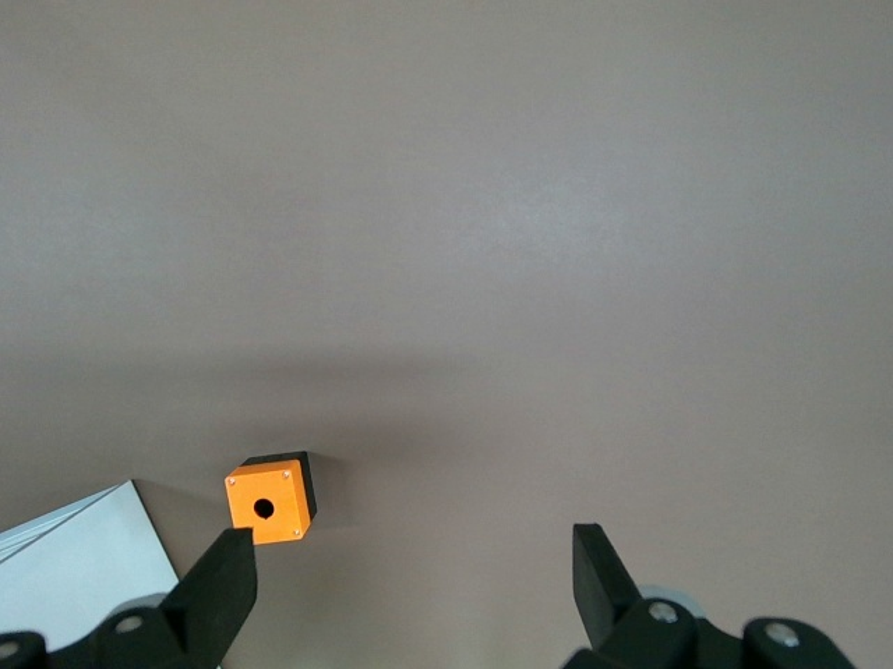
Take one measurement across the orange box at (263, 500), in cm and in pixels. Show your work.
Real span ≈ 8.8 cm
Endpoints: (228, 506), (312, 492)
Span in pixels = √((312 − 228)² + (506 − 492)²) = 85 px
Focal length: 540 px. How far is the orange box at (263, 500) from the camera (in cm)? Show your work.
Distance from the camera = focal length × real span / span in pixels = 540 × 8.8 / 85 = 55.9 cm
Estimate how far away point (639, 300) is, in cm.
60.0
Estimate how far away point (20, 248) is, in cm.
60.1
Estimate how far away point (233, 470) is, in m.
0.631
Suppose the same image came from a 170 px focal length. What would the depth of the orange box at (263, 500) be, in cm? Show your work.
Distance from the camera = focal length × real span / span in pixels = 170 × 8.8 / 85 = 17.6 cm
